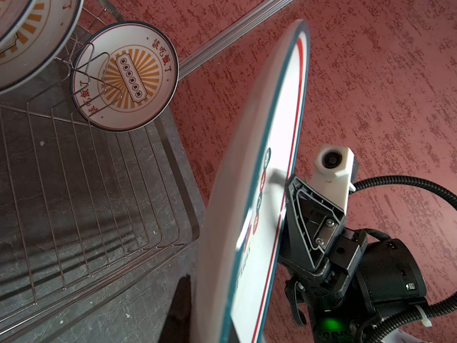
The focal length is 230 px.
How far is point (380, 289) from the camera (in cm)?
24.0
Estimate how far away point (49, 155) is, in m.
0.306
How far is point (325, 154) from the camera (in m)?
0.274
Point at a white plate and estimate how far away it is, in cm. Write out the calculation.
Pixel: (117, 106)
Edge pixels: (90, 121), (160, 31)
Span in the image = √((160 − 90)² + (121 − 31)²) = 114 px
Actual span ≈ 17.8 cm
Distance = focal length × actual span ÷ span in the image = 230 × 17.8 ÷ 114 = 35.9 cm
